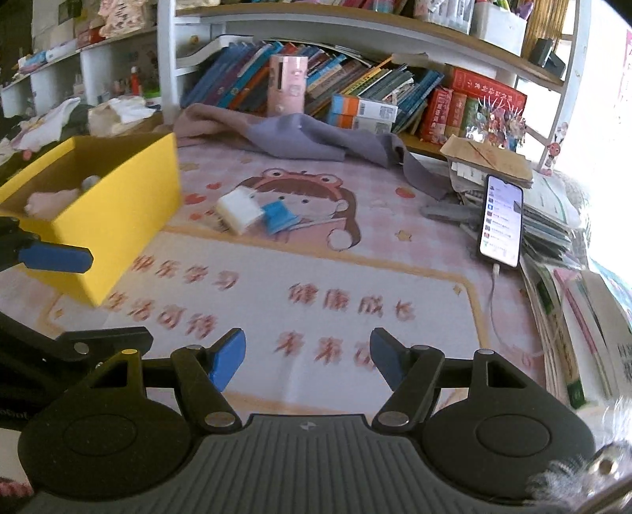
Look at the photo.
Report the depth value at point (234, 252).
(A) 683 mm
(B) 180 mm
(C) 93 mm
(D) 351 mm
D
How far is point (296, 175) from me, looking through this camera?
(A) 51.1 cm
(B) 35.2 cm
A
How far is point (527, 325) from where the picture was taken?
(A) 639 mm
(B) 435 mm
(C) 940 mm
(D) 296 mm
D
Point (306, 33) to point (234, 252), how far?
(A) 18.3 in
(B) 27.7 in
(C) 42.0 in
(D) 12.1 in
B
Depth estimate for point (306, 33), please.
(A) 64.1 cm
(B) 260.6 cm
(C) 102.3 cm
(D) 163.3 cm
A
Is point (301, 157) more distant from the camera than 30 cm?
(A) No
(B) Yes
B
